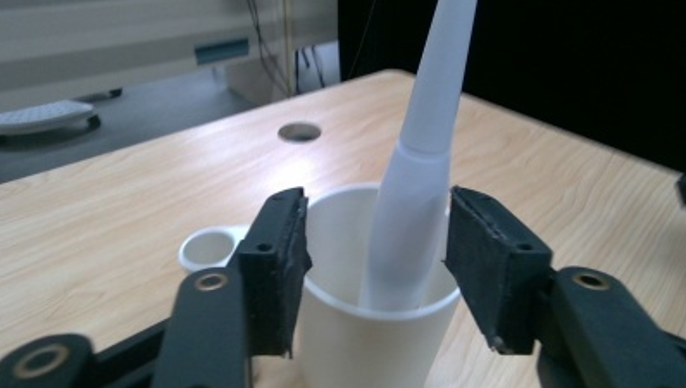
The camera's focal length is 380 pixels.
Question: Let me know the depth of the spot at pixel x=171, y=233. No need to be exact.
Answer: The distance between the lens and the spot at pixel x=171, y=233 is 0.29 meters.

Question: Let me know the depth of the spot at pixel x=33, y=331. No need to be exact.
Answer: The distance between the lens and the spot at pixel x=33, y=331 is 0.22 meters.

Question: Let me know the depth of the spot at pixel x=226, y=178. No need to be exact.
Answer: The distance between the lens and the spot at pixel x=226, y=178 is 0.35 meters.

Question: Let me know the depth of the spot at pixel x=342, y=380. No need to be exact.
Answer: The distance between the lens and the spot at pixel x=342, y=380 is 0.17 meters.

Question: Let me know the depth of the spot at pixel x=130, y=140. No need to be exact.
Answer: The distance between the lens and the spot at pixel x=130, y=140 is 1.56 meters.

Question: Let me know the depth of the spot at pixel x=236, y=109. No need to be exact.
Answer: The distance between the lens and the spot at pixel x=236, y=109 is 1.83 meters.

